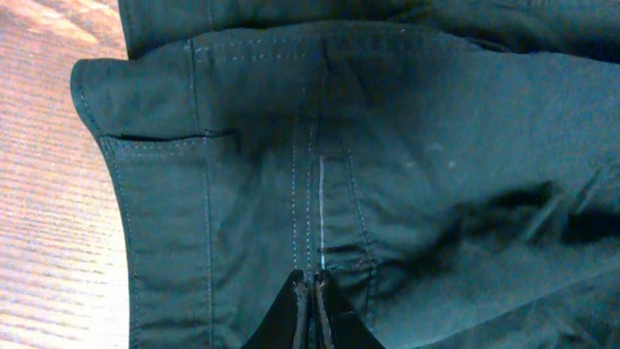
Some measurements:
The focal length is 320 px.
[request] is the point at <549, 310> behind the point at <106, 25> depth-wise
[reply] yes
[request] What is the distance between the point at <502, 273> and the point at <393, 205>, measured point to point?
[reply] 0.091 m
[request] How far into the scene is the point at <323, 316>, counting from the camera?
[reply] 0.066 m
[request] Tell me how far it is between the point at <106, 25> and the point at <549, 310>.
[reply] 0.333 m
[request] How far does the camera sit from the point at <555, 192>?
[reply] 0.218 m
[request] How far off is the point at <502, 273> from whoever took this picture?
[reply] 0.213 m
